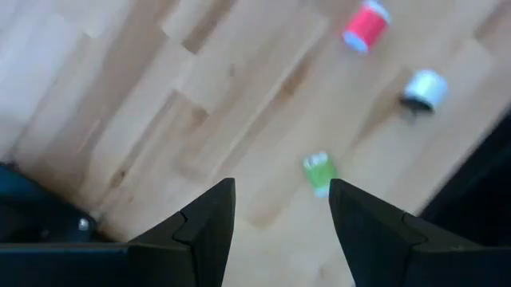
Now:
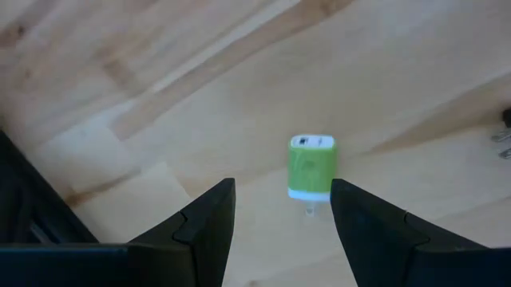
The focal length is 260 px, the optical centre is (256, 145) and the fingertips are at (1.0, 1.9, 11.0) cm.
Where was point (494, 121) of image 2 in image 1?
[397, 105]
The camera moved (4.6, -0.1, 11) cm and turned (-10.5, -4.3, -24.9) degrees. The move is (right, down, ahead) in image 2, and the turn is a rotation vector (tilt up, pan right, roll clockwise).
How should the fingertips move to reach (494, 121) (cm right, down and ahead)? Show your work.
Match in image 1: (397, 105)
Lens distortion: small
Corrected for the turn = (397, 105) rotated by (10.5, 4.3, 24.9) degrees = (441, 126)
Shift in x = 441 - 494 = -53 px
Pixels from centre = 441 - 256 = 185 px
Depth = (focal length · move right - pixels from centre · move ahead) / shift = (260 · 4.6 - 185 · 11) / (-53) = (1196 - 2035) / (-53) = -839 / (-53) = 15.8 cm
Right of the camera ≈ 14.7 cm
Down from the camera ≈ -1.5 cm
Offset = (right, down, depth) - fingertips = (14.7, -1.5, 15.8) - (1.0, 1.9, 11.0) = (13.7, -3.4, 4.8) cm
Between the fingers? no
